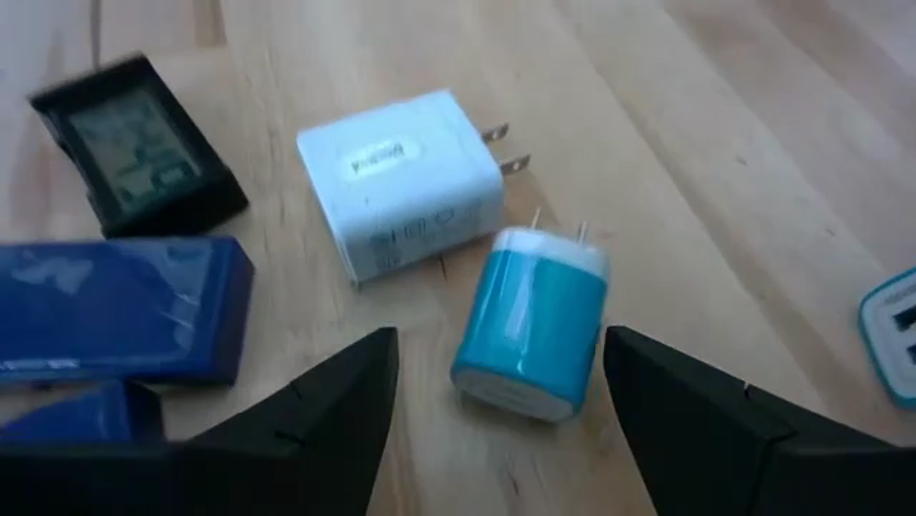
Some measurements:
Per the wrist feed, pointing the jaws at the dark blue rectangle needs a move up.
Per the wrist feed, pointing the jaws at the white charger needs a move up.
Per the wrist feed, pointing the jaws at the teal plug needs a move up.
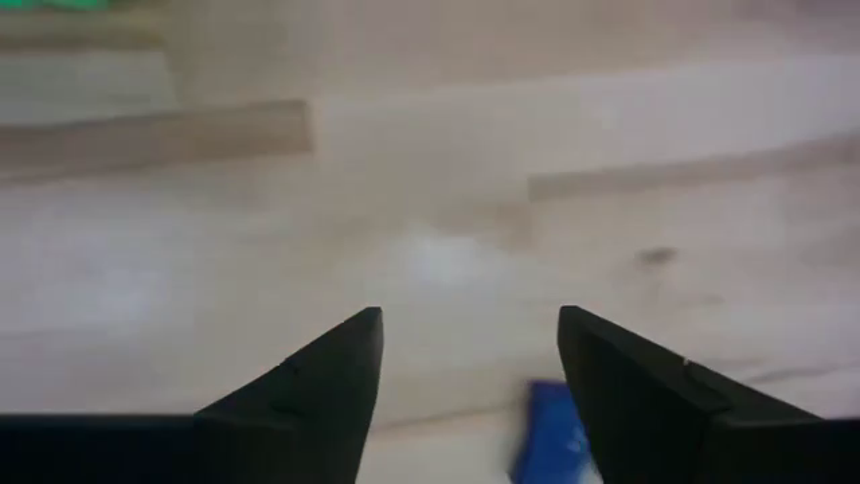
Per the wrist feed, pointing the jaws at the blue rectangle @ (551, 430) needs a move down.
